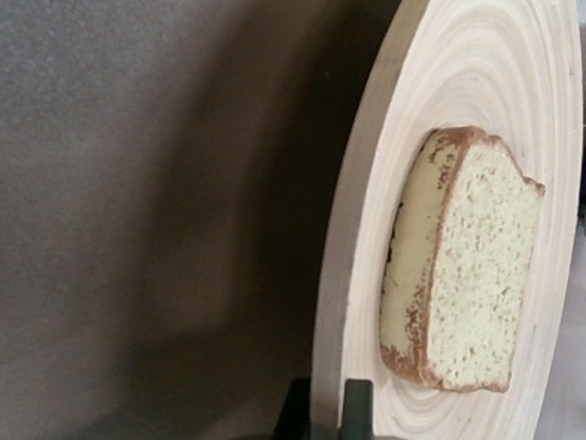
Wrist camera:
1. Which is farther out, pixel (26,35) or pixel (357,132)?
pixel (357,132)
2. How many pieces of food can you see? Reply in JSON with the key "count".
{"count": 1}
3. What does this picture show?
A slice of pale, brown-crusted cake or bread lies on a light wooden board with a ringed grain, beside a dark, plain grey-brown surface, with dark gripper tips at the bottom edge.
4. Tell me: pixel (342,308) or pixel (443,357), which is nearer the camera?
pixel (342,308)
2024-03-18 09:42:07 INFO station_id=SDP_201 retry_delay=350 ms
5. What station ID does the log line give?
SDP_201
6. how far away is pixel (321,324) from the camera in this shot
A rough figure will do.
13 cm
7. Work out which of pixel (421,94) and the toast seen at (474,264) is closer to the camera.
pixel (421,94)
